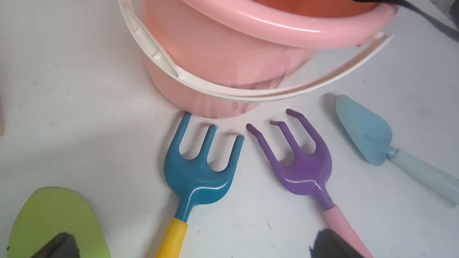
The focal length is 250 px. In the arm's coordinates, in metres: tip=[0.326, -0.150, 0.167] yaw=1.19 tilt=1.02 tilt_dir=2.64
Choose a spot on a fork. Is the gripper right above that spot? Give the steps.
Fork: at (305, 176)
Where the gripper would land: (166, 252)
Gap right in the image ≈ 0.146 m
Gap up in the image ≈ 0.067 m
Image right, in the arm's axes = (cos(yaw), sin(yaw)) = (cos(1.19), sin(1.19)) = (0.372, 0.928)
Image up, in the arm's axes = (-sin(yaw), cos(yaw)) = (-0.928, 0.372)
Move = gap right × image right + gap up × image up = 0.146 × (0.372, 0.928) + 0.067 × (-0.928, 0.372) = (-0.008, 0.160) m
Goal = tip + move = (0.326, -0.150) + (-0.008, 0.160) = (0.318, 0.010) m
Distance to move = √((-0.008)² + 0.160²) = 0.160 m
Lined up (within 0.02 m)? 0.160 ≥ 0.02, so no
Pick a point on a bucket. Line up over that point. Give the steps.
Bucket: at (224, 43)
Where the gripper would land: (166, 252)
Gap right in the image ≈ 0.021 m
Gap up in the image ≈ 0.110 m
Image right, in the arm's axes = (cos(yaw), sin(yaw)) = (cos(1.19), sin(1.19)) = (0.372, 0.928)
Image up, in the arm's axes = (-sin(yaw), cos(yaw)) = (-0.928, 0.372)
Move = gap right × image right + gap up × image up = 0.021 × (0.372, 0.928) + 0.110 × (-0.928, 0.372) = (-0.094, 0.060) m
Goal = tip + move = (0.326, -0.150) + (-0.094, 0.060) = (0.232, -0.090) m
Distance to move = √((-0.094)² + 0.060²) = 0.112 m
Lined up before moving (within 0.02 m)? 0.112 ≥ 0.02, so no
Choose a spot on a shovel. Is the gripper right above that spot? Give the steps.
Shovel: at (368, 130)
Where the gripper would land: (166, 252)
Gap right in the image ≈ 0.257 m
Gap up in the image ≈ 0.130 m
Image right, in the arm's axes = (cos(yaw), sin(yaw)) = (cos(1.19), sin(1.19)) = (0.372, 0.928)
Image up, in the arm's axes = (-sin(yaw), cos(yaw)) = (-0.928, 0.372)
Move = gap right × image right + gap up × image up = 0.257 × (0.372, 0.928) + 0.130 × (-0.928, 0.372) = (-0.025, 0.287) m
Goal = tip + move = (0.326, -0.150) + (-0.025, 0.287) = (0.301, 0.137) m
Distance to move = √((-0.025)² + 0.287²) = 0.288 m
Lined up (within 0.02 m)? 0.288 ≥ 0.02, so no
